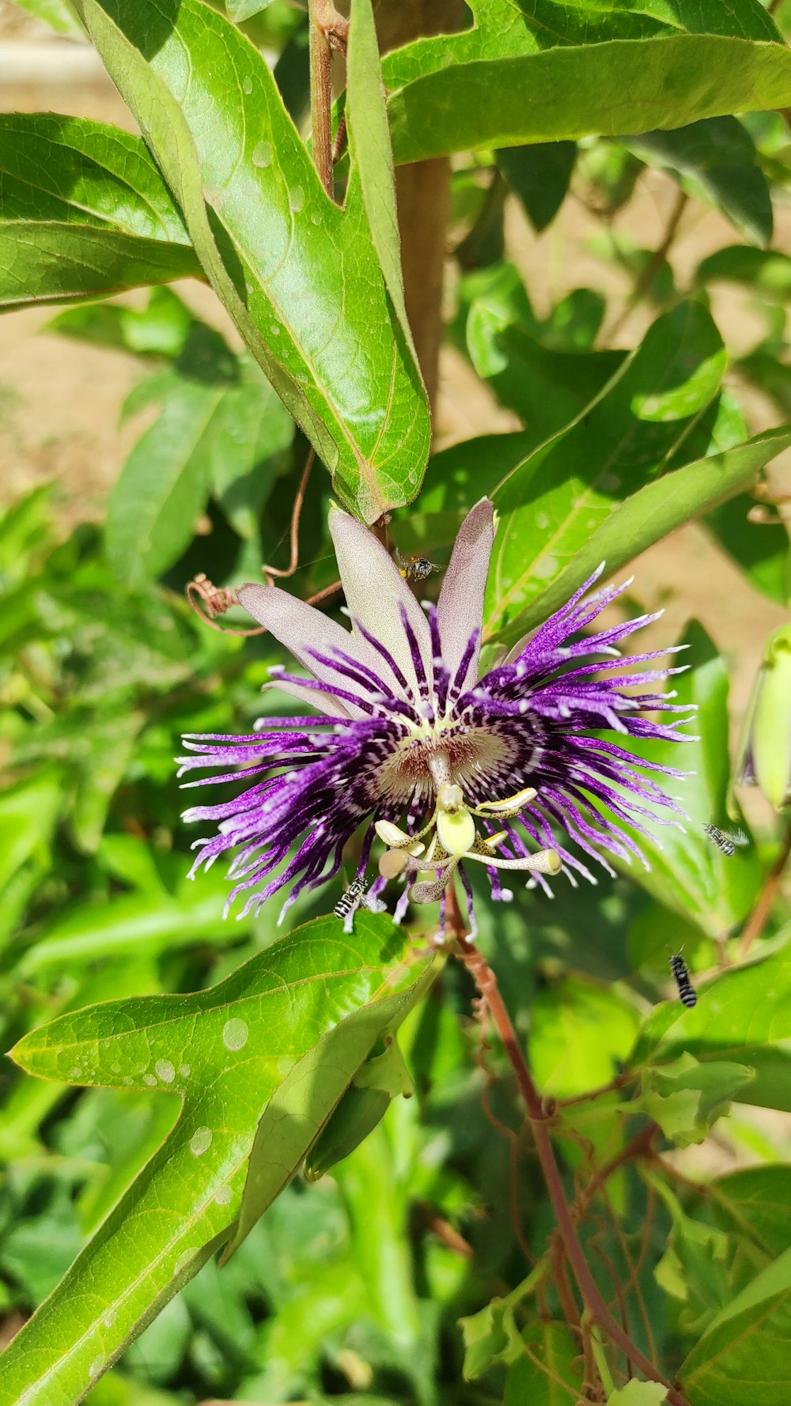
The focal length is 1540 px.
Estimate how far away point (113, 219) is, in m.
0.260
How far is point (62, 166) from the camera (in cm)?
25.5
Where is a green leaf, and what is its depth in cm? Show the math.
Location: (603, 468)
Edges: (487, 632), (713, 323)
Size in pixels = √((713 - 487)² + (632 - 323)²) = 383 px
True size ≈ 7.0 cm
Depth = focal length · true size / size in pixels = 1540 · 7.0 / 383 = 28.1 cm
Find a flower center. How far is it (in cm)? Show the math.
Location: (444, 762)
Edges: (377, 778), (514, 746)
Size in pixels = √((514 - 377)² + (778 - 746)²) = 141 px
True size ≈ 2.4 cm
Depth = focal length · true size / size in pixels = 1540 · 2.4 / 141 = 26.2 cm
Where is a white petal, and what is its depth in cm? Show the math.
Location: (379, 594)
Edges: (334, 509), (429, 685)
Size in pixels = √((429 - 334)² + (685 - 509)²) = 200 px
True size ≈ 3.1 cm
Depth = focal length · true size / size in pixels = 1540 · 3.1 / 200 = 23.9 cm
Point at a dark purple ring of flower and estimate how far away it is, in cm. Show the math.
Location: (433, 735)
Edges: (179, 773), (686, 710)
Size in pixels = √((686 - 179)² + (773 - 710)²) = 511 px
True size ≈ 8.2 cm
Depth = focal length · true size / size in pixels = 1540 · 8.2 / 511 = 24.7 cm
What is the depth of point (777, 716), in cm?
29.4
